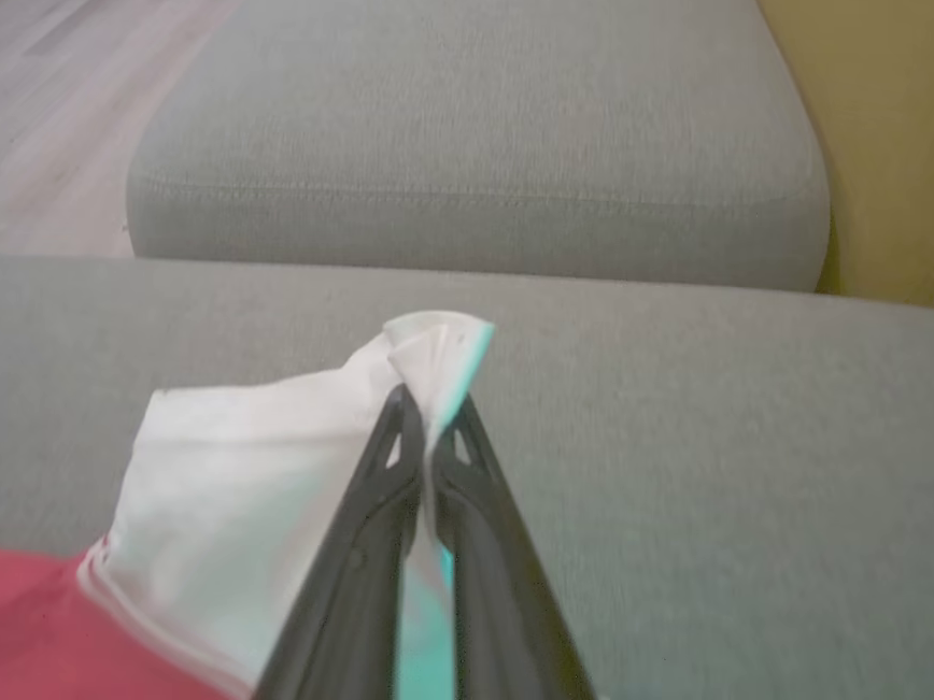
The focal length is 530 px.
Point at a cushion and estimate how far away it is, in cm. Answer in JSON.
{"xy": [490, 99], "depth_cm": 38.5}
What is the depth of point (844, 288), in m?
0.375
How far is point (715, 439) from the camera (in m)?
0.203
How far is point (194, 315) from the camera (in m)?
0.263
